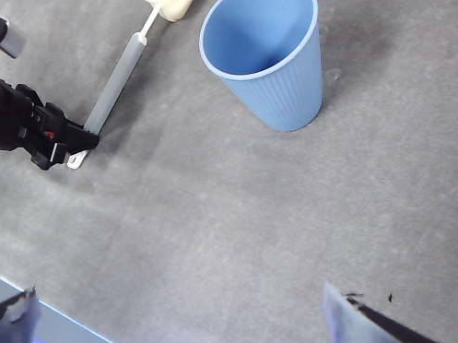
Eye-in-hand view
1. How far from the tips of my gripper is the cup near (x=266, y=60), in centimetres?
I'd put it at 29.0 cm.
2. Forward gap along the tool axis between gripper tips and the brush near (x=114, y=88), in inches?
Around 14.5 in forward.
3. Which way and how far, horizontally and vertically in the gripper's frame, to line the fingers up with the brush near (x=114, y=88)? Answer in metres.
You'd move 0.078 m left and 0.042 m up.
